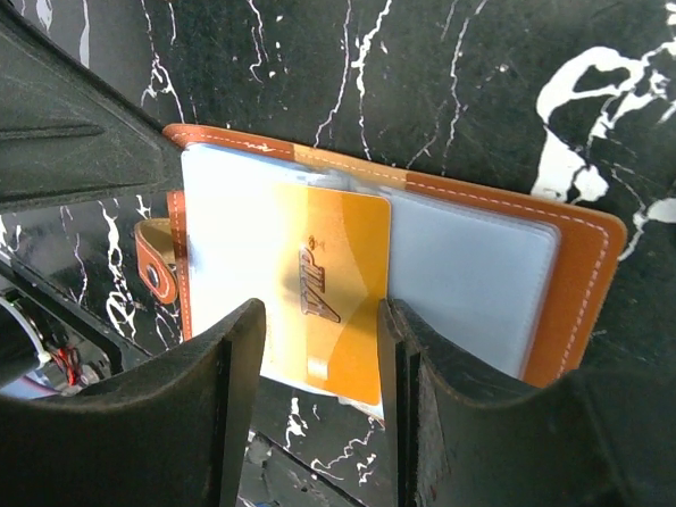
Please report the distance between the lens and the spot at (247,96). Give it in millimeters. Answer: 155
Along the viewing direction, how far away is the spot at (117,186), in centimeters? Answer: 15.9
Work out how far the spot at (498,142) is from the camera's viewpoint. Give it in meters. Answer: 0.117
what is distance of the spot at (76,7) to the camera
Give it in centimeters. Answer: 18.3
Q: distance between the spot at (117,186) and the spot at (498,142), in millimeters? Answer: 128
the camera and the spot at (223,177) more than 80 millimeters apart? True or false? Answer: true
